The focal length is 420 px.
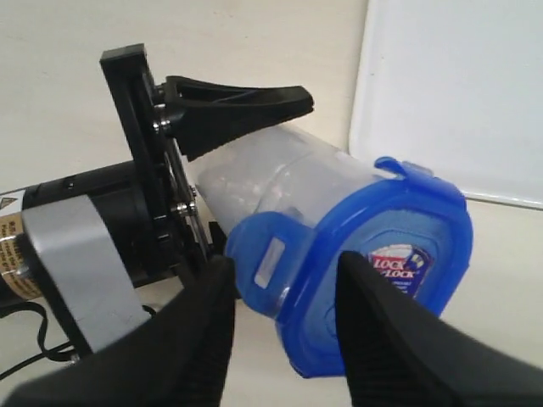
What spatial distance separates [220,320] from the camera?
0.10 meters

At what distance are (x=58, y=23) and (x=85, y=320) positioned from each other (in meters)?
0.31

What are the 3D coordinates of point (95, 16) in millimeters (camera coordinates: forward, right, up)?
(371, -154, 150)

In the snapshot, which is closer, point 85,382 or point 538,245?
point 85,382

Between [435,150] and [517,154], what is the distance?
60 mm

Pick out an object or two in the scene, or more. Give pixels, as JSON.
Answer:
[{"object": "container", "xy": [280, 178]}]

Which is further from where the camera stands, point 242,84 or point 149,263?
point 242,84

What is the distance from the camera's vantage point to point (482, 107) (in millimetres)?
329

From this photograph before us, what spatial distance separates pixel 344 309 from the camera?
0.11 metres

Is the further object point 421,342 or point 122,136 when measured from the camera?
point 122,136

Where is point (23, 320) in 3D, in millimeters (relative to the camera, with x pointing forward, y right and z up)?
(347, -203, -109)

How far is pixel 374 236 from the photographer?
144mm

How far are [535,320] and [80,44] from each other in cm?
42.8

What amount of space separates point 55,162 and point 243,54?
18.5 centimetres

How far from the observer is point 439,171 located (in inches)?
12.88

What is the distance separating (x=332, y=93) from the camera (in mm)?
343

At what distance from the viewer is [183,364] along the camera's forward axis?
6.2 cm

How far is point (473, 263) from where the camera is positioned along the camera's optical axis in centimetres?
31.8
